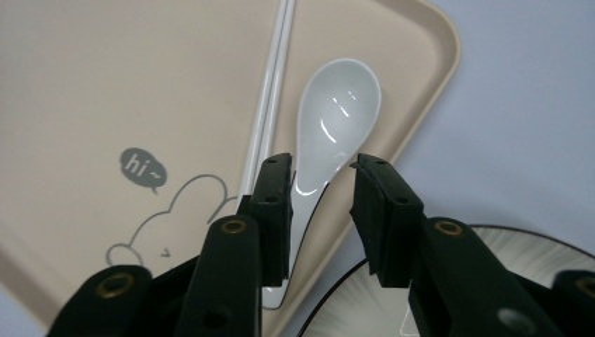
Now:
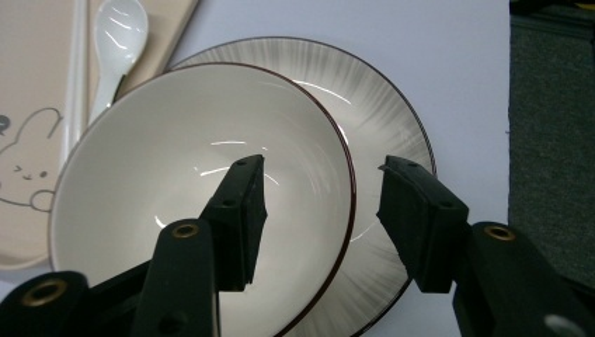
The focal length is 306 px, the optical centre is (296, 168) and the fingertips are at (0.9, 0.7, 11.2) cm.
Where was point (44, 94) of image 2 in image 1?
[210, 161]
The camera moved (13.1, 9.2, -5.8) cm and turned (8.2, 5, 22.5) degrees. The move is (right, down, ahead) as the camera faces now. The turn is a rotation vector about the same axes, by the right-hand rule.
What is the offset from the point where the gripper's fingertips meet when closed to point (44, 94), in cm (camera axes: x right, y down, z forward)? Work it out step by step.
Same point in image 1: (210, 161)
Lens distortion: small
Without the rotation = (210, 161) rotated by (-8.2, -5, -22.5) degrees = (192, 245)
Parallax in y = 245 − 94 = 151 px
Pixels from centre = 245 − 168 = 77 px
Depth = (focal length × move down − pixels from centre × move ahead) ÷ parallax = (306 × 9.2 − 77 × (-5.8)) ÷ 151 = (2815.2 − (-446.6)) ÷ 151 = 3261.8 ÷ 151 = 21.6 cm
Right of the camera ≈ -18.0 cm
Down from the camera ≈ -5.3 cm
From the fingertips = (right, down, depth) − fingertips = (-18.0, -5.3, 21.6) − (0.9, 0.7, 11.2) = (-18.9, -6.0, 10.4) cm
Would closing now pinch that exact spot? no
